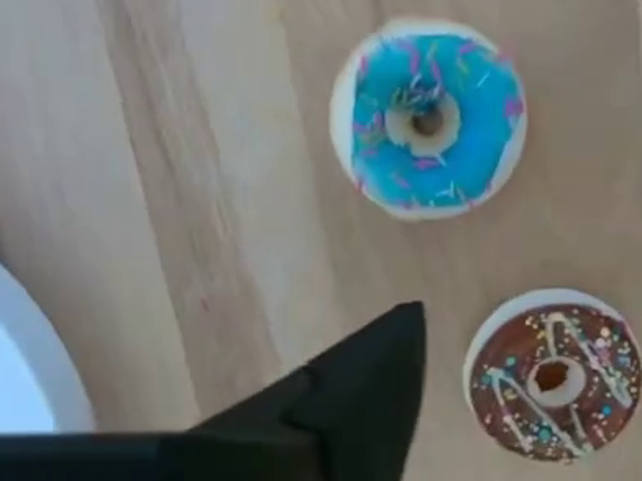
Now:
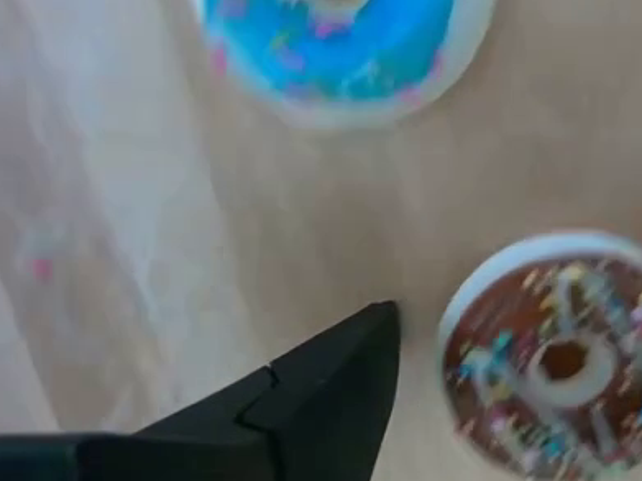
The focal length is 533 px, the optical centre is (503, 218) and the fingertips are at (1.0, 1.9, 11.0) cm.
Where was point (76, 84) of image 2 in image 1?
[243, 183]
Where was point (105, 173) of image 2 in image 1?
[255, 241]
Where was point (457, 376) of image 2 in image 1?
[481, 384]
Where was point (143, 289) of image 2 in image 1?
[271, 317]
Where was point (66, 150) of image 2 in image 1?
[231, 227]
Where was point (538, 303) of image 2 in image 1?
[535, 335]
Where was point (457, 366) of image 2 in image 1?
[480, 378]
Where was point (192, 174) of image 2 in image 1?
[313, 240]
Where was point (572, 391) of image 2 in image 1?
[557, 396]
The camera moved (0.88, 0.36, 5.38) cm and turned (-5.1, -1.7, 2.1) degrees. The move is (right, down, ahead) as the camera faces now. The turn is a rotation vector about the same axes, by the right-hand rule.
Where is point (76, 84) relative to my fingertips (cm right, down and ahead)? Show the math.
Same point in image 1: (243, 183)
Lens distortion: small
With the camera's turn undone = (243, 183) rotated by (5.1, 1.7, -2.1) degrees = (258, 145)
Parallax in x = 258 - 76 = 182 px
Pixels from centre = 258 - 503 = -245 px
Depth = (focal length × move right - pixels from centre × move ahead) / parallax = (533 × 0.88 - (-245) × 5.38) / 182 = (469.04 - (-1318.1)) / 182 = 1787.14 / 182 = 9.8 cm
Right of the camera = (x - centre x) × depth / focal length = (76 - 503) × 9.8 / 533 = -7.9 cm
Down from the camera = (y - centre y) × depth / focal length = (84 - 218) × 9.8 / 533 = -2.5 cm
Offset = (right, down, depth) - fingertips = (-7.9, -2.5, 9.8) - (1.0, 1.9, 11.0) = (-8.9, -4.4, -1.2) cm
Would the fingertips close on that exact spot? no
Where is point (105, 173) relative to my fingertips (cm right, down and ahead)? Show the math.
Same point in image 1: (255, 241)
Lens distortion: small
With the camera's turn undone = (255, 241) rotated by (5.1, 1.7, -2.1) degrees = (274, 202)
Parallax in x = 274 - 105 = 169 px
Pixels from centre = 274 - 503 = -229 px
Depth = (focal length × move right - pixels from centre × move ahead) / parallax = (533 × 0.88 - (-229) × 5.38) / 169 = (469.04 - (-1232.02)) / 169 = 1701.06 / 169 = 10.1 cm
Right of the camera = (x - centre x) × depth / focal length = (105 - 503) × 10.1 / 533 = -7.5 cm
Down from the camera = (y - centre y) × depth / focal length = (173 - 218) × 10.1 / 533 = -0.9 cm
Offset = (right, down, depth) - fingertips = (-7.5, -0.9, 10.1) - (1.0, 1.9, 11.0) = (-8.5, -2.8, -0.9) cm
Would the fingertips close on that exact spot? no
